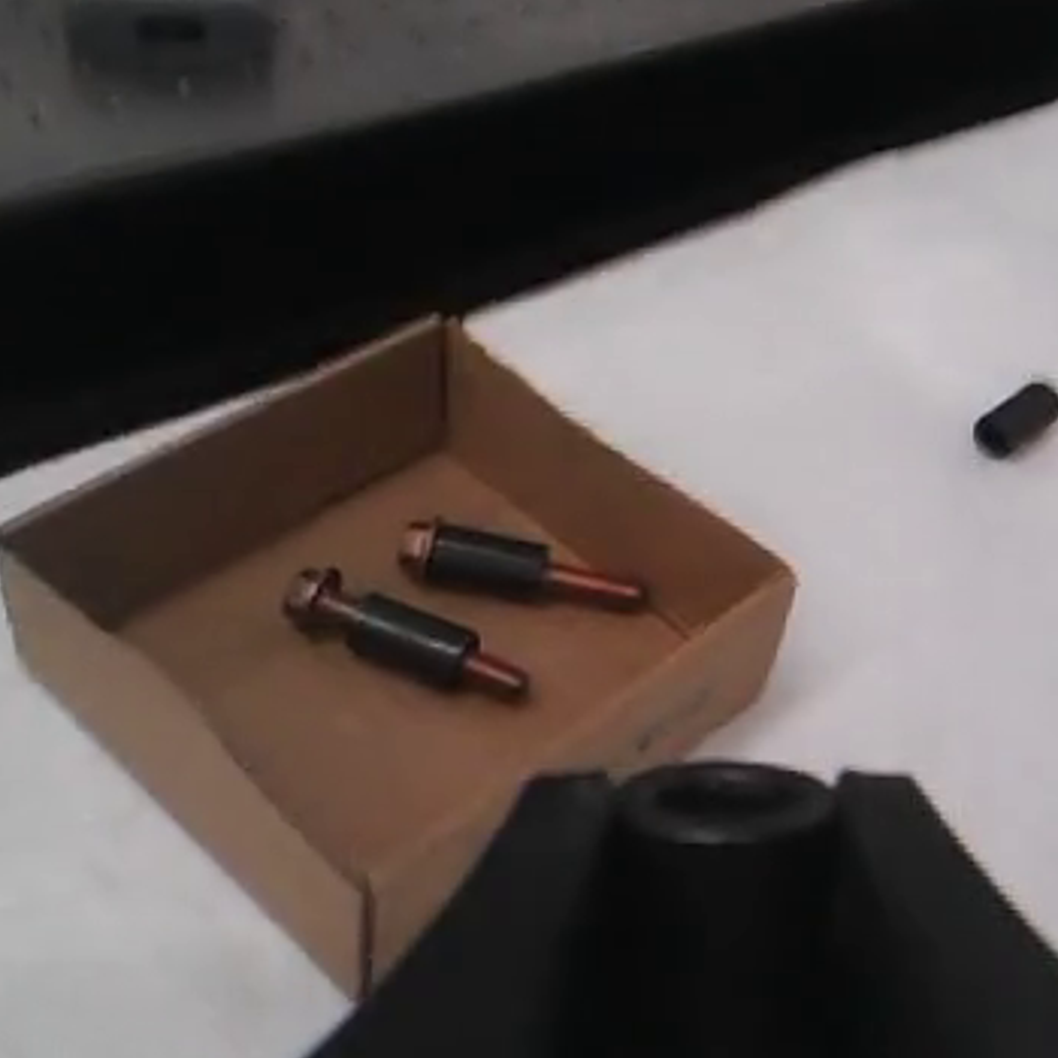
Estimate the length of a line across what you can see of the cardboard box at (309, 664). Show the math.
Real size: about 15.5 cm
Edges: (149, 784), (605, 445)
Size in pixels = sqrt((605 - 149)^2 + (784 - 445)^2) = 568 px
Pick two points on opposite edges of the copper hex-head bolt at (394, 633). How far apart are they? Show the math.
Real size: about 7.6 cm
Edges: (287, 586), (528, 692)
Size in pixels = sqrt((528 - 287)^2 + (692 - 586)^2) = 263 px
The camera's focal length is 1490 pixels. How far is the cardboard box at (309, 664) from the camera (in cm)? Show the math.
Depth = focal length * real size / size in pixels = 1490 * 15.5 / 568 = 40.7 cm
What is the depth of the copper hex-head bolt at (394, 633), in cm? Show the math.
Depth = focal length * real size / size in pixels = 1490 * 7.6 / 263 = 43.1 cm
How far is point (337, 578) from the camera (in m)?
0.44
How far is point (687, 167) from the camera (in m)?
0.67
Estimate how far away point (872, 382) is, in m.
0.58
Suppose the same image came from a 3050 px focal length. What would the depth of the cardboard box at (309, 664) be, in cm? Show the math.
Depth = focal length * real size / size in pixels = 3050 * 15.5 / 568 = 83.2 cm
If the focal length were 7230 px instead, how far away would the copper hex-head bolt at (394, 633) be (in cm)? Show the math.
Depth = focal length * real size / size in pixels = 7230 * 7.6 / 263 = 208.9 cm
